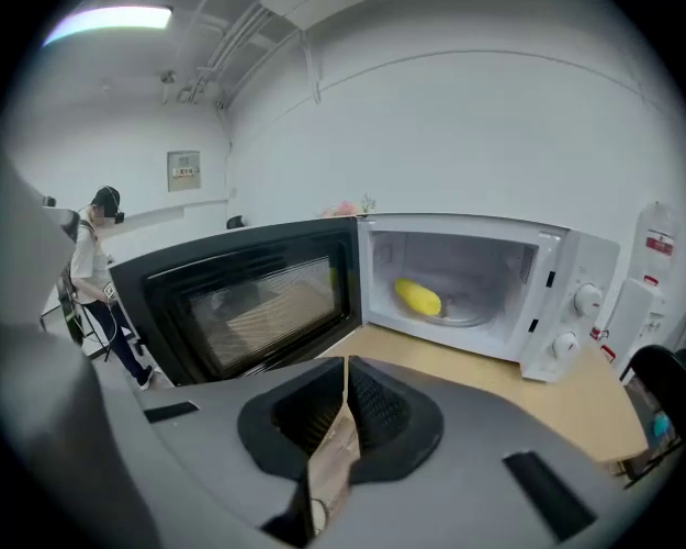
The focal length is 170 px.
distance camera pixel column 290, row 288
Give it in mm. 239 millimetres.
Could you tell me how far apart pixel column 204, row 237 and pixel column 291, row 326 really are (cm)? 17.5 centimetres.
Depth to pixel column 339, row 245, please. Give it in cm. 28.1 centimetres.
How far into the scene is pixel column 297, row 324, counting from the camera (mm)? 262 millimetres.
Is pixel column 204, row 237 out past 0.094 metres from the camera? Yes.
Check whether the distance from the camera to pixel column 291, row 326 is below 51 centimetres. Yes.
